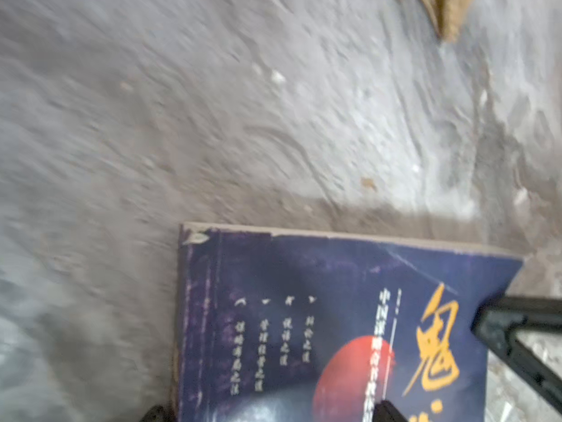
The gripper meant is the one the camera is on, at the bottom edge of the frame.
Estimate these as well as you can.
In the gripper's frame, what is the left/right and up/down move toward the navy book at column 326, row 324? Shift 1.7 cm to the right and 2.2 cm up.
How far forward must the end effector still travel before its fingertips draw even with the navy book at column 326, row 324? That'd be 1.4 cm.
